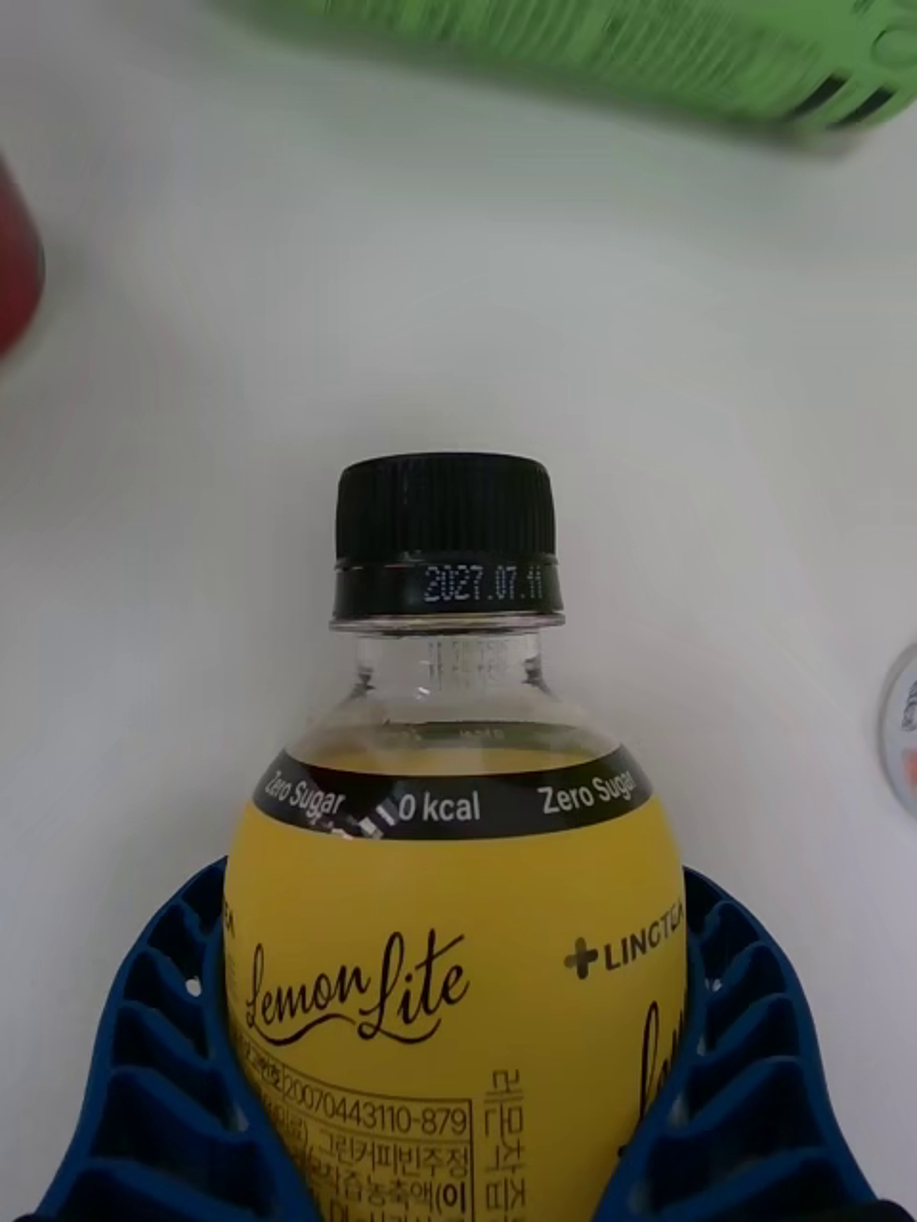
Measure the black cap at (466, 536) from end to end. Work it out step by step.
Physical size ~ 3.3 cm
Edges: (336, 540), (554, 534)
Size in the image = sqrt((554 - 336)**2 + (540 - 534)**2) = 218 px
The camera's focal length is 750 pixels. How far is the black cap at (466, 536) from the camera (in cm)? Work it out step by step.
Depth = focal length * physical size / size in the image = 750 * 3.3 / 218 = 11.4 cm
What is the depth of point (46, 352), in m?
0.146
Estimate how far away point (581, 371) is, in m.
0.174
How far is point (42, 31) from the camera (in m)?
0.149
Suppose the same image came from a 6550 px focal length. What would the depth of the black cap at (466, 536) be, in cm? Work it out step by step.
Depth = focal length * physical size / size in the image = 6550 * 3.3 / 218 = 99.2 cm
